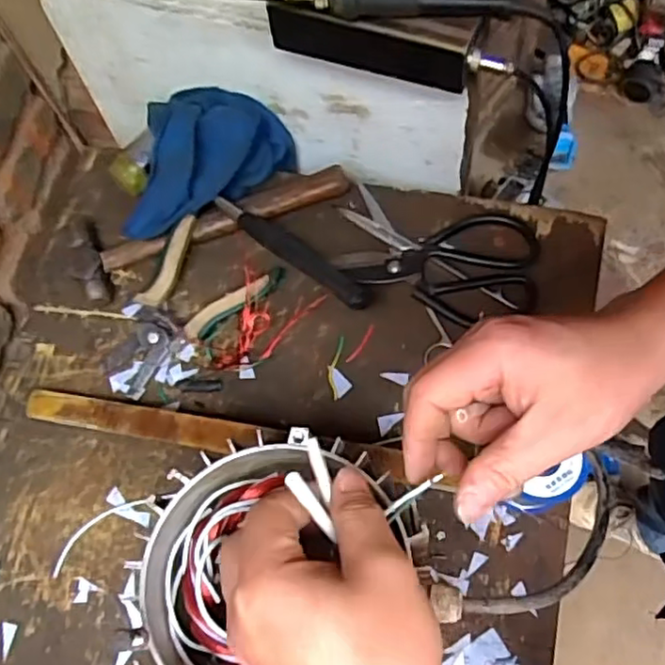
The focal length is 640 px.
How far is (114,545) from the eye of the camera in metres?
0.476

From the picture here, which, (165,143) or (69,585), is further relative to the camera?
(165,143)

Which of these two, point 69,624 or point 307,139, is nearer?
point 69,624

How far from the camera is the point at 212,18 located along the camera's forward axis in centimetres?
52.7

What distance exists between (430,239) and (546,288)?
107 millimetres

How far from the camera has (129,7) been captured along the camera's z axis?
1.771 ft

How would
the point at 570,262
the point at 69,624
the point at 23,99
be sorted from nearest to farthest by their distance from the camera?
the point at 69,624 → the point at 570,262 → the point at 23,99

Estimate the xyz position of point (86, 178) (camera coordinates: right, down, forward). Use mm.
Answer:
(-207, -127, 603)

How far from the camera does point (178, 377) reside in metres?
0.527

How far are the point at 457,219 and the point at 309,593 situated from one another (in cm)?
39.9

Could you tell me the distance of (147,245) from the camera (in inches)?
22.18

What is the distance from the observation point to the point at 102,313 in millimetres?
557

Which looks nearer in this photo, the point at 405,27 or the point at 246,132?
the point at 405,27

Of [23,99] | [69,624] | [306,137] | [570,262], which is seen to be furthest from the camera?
[23,99]

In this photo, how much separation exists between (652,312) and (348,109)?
1.155 feet

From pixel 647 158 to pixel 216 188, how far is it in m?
1.101

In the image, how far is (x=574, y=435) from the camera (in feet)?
0.864

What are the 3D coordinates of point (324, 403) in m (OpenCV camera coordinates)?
(-0.004, 0.061, 0.520)

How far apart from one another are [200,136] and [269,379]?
8.05 inches

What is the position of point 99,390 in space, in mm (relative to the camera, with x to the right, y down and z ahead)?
(-181, 50, 528)

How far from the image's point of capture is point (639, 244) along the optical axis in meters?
1.273

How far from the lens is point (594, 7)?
1.340m

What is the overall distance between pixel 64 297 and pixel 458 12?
0.374m
